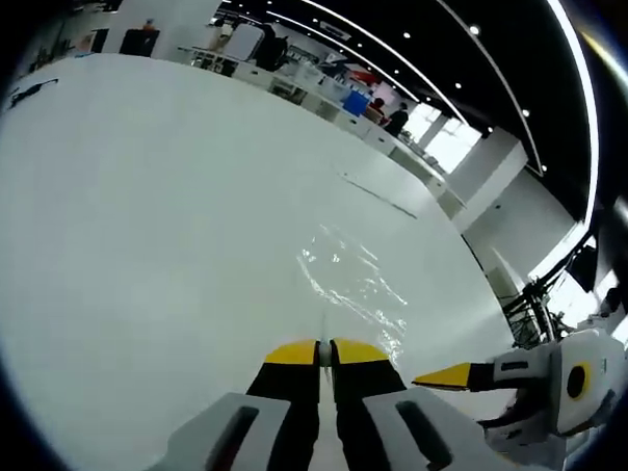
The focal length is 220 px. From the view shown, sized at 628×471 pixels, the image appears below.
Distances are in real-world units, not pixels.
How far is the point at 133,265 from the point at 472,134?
6.020 metres

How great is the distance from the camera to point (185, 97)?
406 mm

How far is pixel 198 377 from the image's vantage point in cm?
11.6

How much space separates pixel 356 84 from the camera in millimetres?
4901

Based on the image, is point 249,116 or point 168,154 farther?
point 249,116

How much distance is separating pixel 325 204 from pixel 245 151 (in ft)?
0.568

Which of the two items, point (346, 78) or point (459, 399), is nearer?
point (459, 399)

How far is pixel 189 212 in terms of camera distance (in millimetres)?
211

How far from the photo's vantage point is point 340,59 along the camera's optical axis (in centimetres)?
471.4

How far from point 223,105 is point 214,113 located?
0.088m

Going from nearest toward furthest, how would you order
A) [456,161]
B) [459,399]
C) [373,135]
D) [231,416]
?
1. [231,416]
2. [459,399]
3. [373,135]
4. [456,161]

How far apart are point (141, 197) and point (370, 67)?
6958 millimetres

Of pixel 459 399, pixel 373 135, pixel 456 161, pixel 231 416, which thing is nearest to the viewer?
pixel 231 416

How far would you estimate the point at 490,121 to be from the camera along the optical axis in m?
3.246

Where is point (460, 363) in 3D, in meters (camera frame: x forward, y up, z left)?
(0.268, -0.221, -0.250)

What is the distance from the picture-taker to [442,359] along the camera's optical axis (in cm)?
25.5

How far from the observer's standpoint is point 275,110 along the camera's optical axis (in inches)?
25.75

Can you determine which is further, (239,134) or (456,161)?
(456,161)

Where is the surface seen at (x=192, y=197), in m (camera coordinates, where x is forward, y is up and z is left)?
(0.227, 0.045, 0.142)

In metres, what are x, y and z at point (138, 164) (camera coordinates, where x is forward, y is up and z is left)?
(0.205, 0.091, 0.227)

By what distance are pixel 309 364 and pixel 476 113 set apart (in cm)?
597.0

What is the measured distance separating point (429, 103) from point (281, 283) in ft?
23.470

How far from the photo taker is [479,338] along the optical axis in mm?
364
